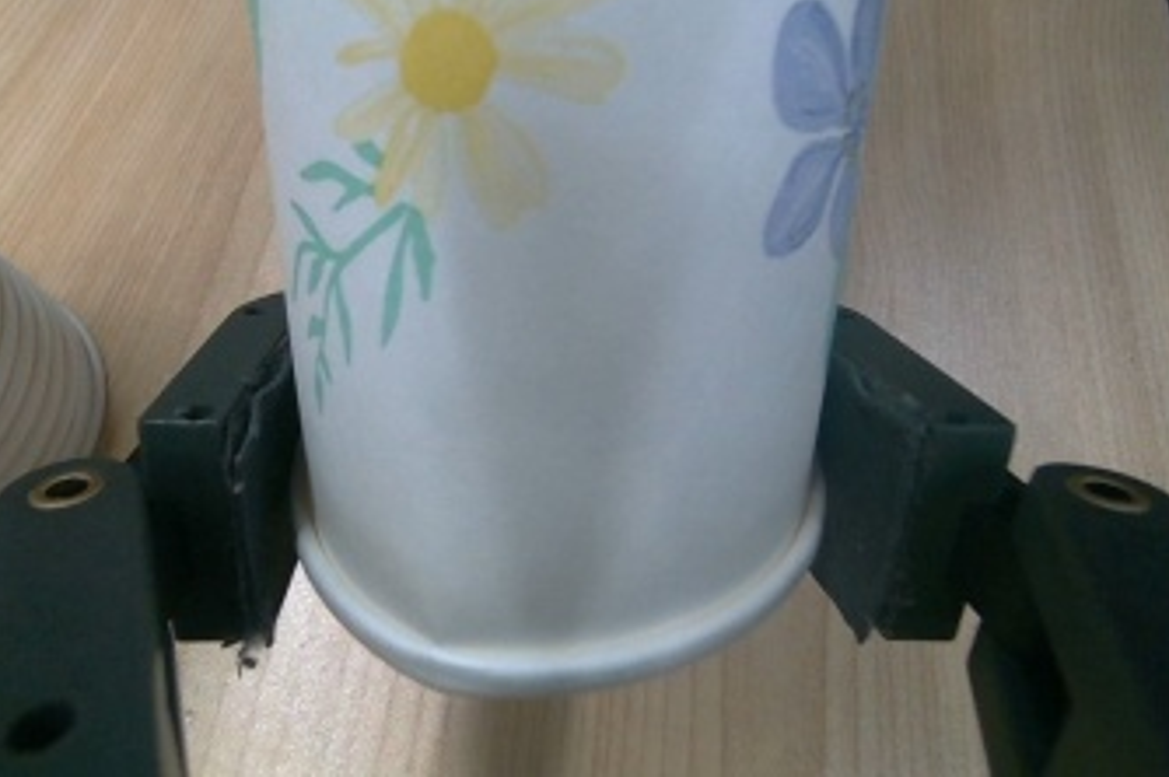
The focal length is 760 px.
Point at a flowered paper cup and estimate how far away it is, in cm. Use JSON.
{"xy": [558, 288], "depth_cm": 6.0}
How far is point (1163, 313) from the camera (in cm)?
16.4
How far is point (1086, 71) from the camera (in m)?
0.194
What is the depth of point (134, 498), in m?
0.070
